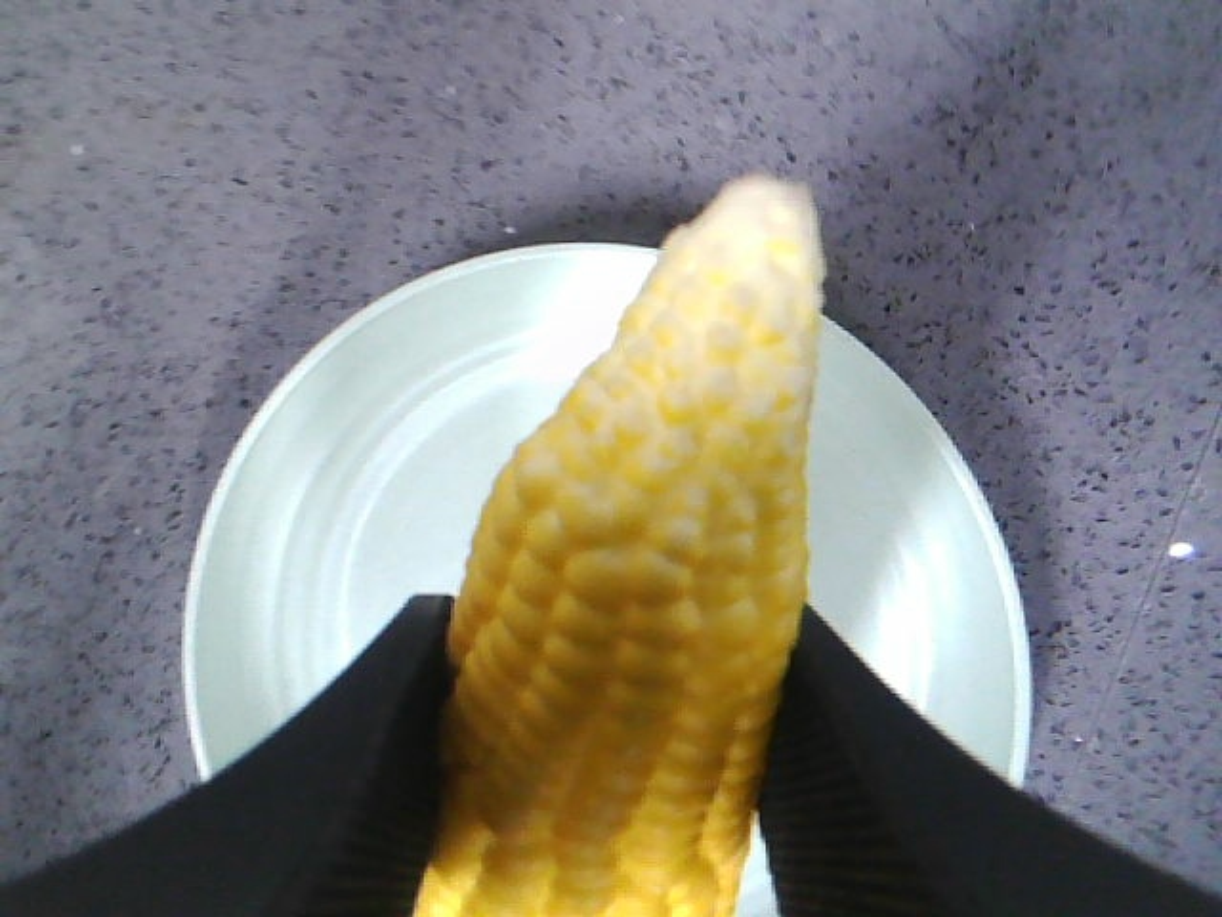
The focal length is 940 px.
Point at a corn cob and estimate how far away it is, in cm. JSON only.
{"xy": [634, 591], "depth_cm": 9.2}
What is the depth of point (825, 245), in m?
0.236
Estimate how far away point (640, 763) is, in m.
0.096
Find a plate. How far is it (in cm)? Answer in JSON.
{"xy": [354, 486], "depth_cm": 24.8}
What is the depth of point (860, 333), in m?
0.234
